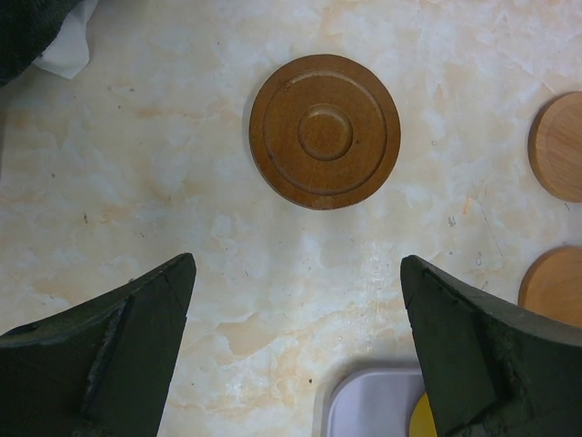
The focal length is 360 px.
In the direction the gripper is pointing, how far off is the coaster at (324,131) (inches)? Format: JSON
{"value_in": 5.1}

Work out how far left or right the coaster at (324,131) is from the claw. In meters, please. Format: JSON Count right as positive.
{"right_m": 0.018}

